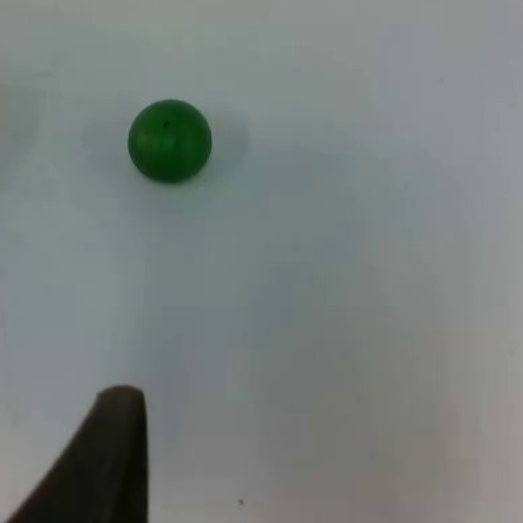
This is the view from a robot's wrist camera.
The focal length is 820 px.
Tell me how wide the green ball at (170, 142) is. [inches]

About 1.7 inches

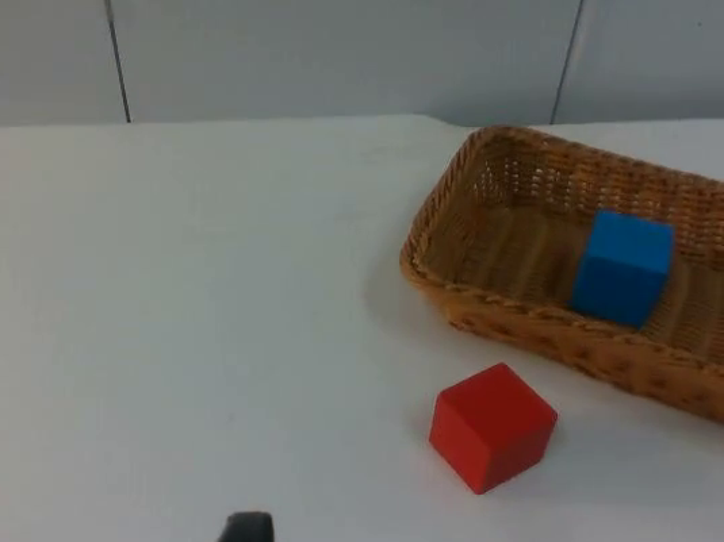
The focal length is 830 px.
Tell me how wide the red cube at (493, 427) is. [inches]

About 2.6 inches

